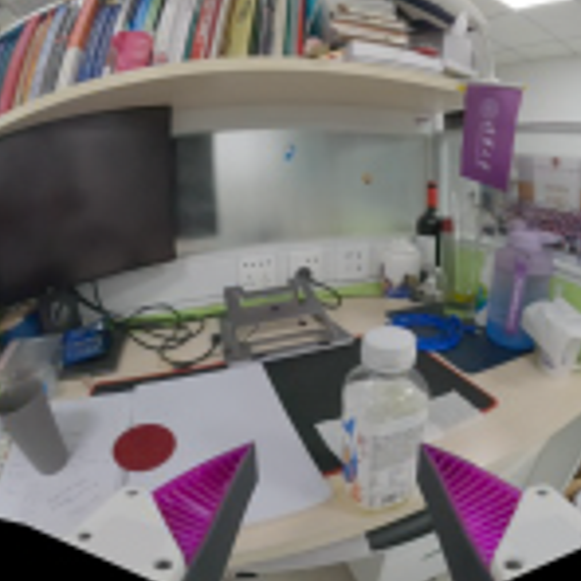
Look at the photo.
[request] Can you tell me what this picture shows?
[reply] It shows a cluttered office desk with a screen, papers, bottles and cables beneath a shelf of books, with two magenta-ridged gripper fingers in the foreground.
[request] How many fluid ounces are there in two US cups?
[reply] Two US cups hold 16 US fluid ounces.
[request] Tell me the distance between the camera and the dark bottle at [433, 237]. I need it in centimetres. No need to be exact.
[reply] Its depth is about 78 cm.
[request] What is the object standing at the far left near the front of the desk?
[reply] It is a grey cup that is wider at the top than at the bottom.
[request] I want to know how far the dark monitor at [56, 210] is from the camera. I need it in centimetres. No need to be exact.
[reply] It's roughly 51 cm from the lens.
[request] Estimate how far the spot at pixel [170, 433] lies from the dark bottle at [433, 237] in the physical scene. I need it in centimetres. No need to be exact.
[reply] 71 cm
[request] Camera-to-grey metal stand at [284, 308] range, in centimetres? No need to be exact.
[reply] About 68 cm from the camera.
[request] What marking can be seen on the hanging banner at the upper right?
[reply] It has a pale round emblem with light-coloured characters below it.
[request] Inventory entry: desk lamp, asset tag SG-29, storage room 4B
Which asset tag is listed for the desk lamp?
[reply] SG-29
